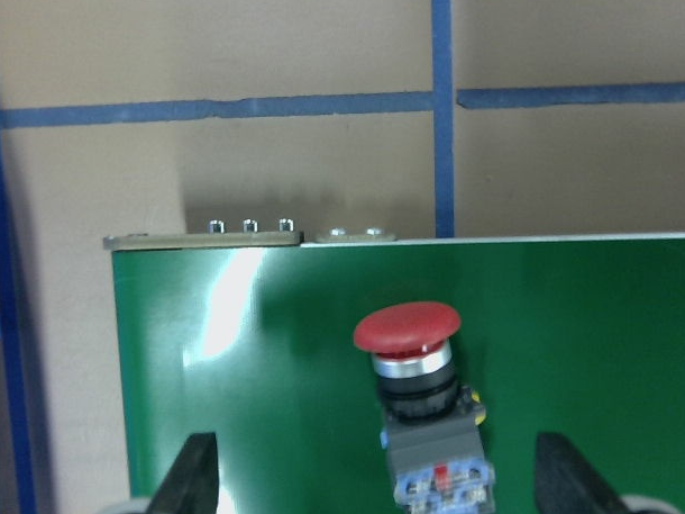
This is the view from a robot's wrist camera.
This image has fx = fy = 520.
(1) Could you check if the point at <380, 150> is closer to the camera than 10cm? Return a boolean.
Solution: false
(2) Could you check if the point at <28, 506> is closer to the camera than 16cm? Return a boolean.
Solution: false
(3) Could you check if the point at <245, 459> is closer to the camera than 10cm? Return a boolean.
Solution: false
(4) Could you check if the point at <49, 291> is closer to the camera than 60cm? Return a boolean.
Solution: true
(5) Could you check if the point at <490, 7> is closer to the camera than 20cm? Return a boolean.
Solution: false
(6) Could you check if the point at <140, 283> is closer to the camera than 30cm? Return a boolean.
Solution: true
